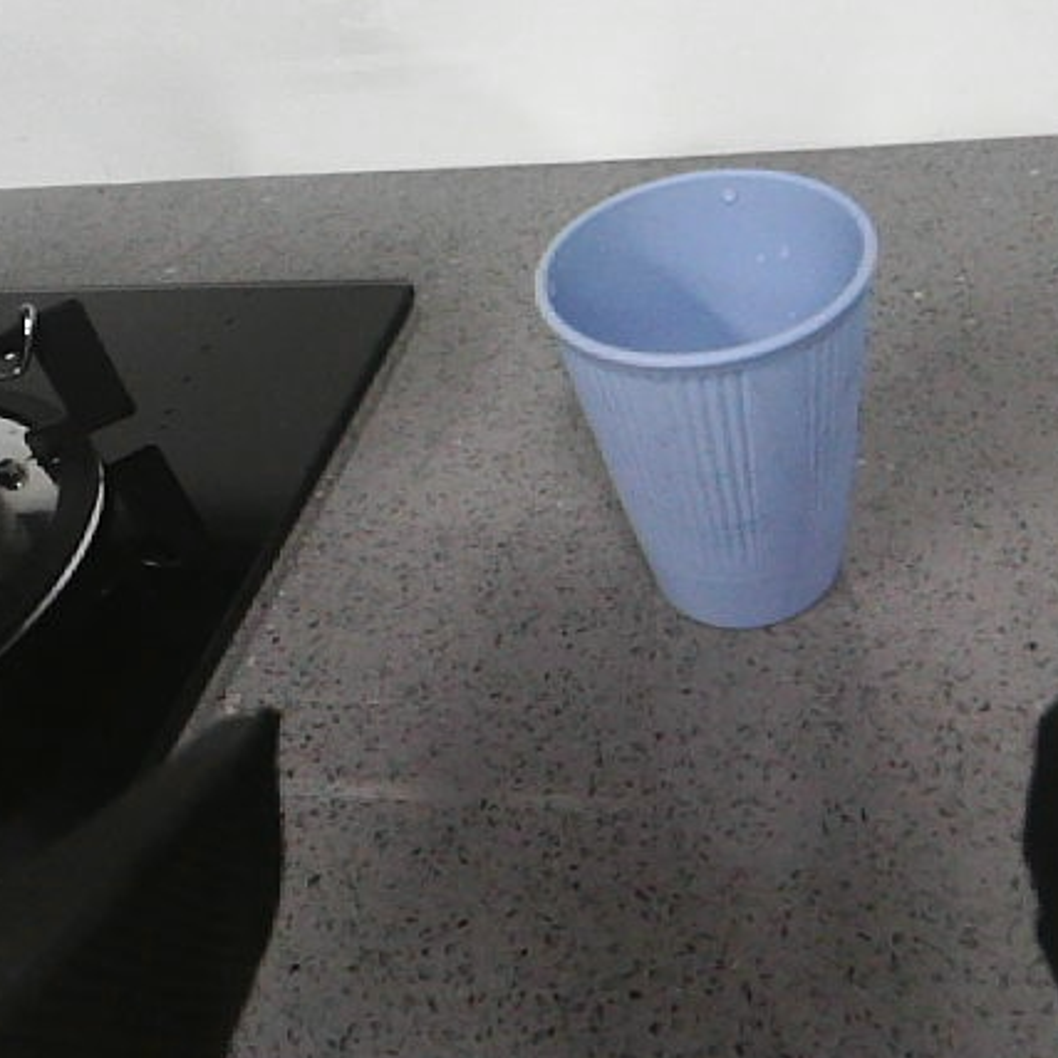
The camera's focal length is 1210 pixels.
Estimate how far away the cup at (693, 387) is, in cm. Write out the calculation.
Real size ≈ 11.8 cm
Edge pixels: (672, 603), (715, 172)
Apparent size = √((715 - 672)² + (603 - 172)²) = 433 px
Distance = focal length · real size / apparent size = 1210 · 11.8 / 433 = 33.0 cm
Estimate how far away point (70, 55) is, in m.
0.559
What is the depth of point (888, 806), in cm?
29.4
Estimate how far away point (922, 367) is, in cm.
41.4
